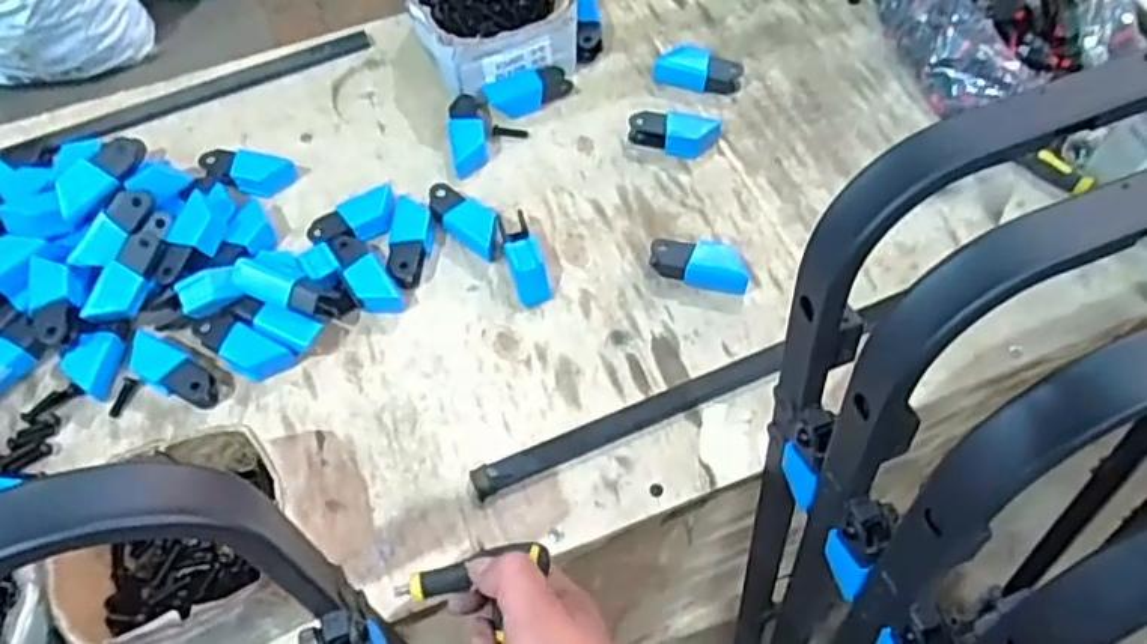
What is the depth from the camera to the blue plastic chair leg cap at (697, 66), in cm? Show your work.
Opposite edges: (655, 59), (741, 78)
Physical size across the view ≈ 9.0 cm
Apparent size = √((741 − 655)² + (78 − 59)²) = 88 px
Focal length ≈ 840 px
Distance from the camera = focal length × physical size / apparent size = 840 × 9.0 / 88 = 85.9 cm
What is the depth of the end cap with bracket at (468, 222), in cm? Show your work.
Opposite edges: (428, 196), (500, 244)
Physical size across the view ≈ 7.8 cm
Apparent size = √((500 − 428)² + (244 − 196)²) = 87 px
Distance from the camera = focal length × physical size / apparent size = 840 × 7.8 / 87 = 75.3 cm
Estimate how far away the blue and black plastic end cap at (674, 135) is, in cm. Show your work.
Opposite edges: (628, 121), (719, 139)
Physical size across the view ≈ 9.0 cm
Apparent size = √((719 − 628)² + (139 − 121)²) = 93 px
Distance from the camera = focal length × physical size / apparent size = 840 × 9.0 / 93 = 81.3 cm
